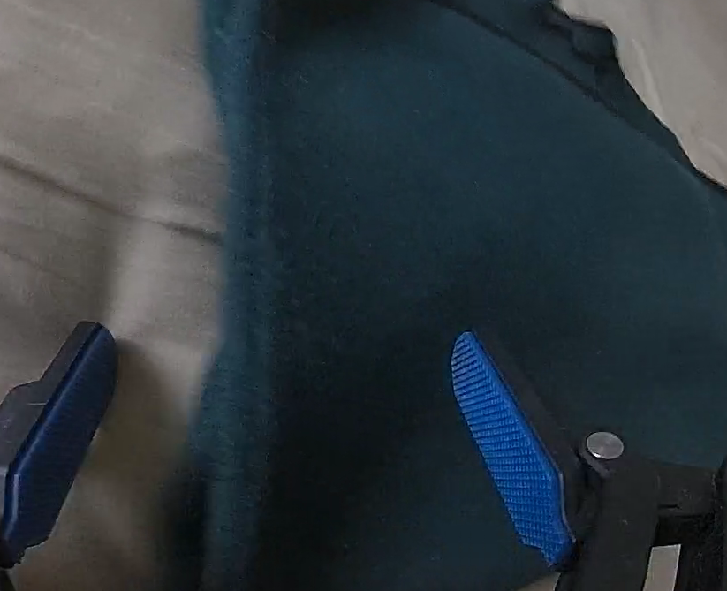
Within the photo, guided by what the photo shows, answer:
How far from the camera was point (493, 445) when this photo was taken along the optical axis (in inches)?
3.87

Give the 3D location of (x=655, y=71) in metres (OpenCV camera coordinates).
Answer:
(0.312, -0.211, 0.472)

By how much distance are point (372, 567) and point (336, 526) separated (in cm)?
1.7

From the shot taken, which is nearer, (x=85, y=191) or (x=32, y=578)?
(x=32, y=578)

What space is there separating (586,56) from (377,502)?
0.314 meters

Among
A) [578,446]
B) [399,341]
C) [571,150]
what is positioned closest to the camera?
[578,446]

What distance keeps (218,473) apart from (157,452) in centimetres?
1.4

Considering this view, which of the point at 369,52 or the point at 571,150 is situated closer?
the point at 369,52

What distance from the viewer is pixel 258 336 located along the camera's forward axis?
0.397 feet

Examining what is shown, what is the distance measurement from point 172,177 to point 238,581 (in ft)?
0.316

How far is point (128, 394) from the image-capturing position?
4.23 inches

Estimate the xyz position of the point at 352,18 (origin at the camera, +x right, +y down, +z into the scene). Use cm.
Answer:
(-0.2, -9.1, 16.4)

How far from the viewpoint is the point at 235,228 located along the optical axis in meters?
0.121

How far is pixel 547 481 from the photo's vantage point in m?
0.074

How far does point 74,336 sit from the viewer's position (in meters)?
0.096

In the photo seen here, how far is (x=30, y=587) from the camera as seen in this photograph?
0.084 meters

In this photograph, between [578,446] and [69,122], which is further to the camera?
[69,122]

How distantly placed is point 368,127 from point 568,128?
0.127 metres

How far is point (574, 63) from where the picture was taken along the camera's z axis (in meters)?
0.303

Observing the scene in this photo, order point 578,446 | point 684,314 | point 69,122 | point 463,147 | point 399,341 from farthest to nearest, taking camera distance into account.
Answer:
point 684,314, point 463,147, point 399,341, point 69,122, point 578,446

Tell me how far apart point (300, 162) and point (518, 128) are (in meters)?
0.108

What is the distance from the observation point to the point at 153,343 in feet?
0.372

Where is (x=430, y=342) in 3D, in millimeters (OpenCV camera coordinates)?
(19, 13, 153)
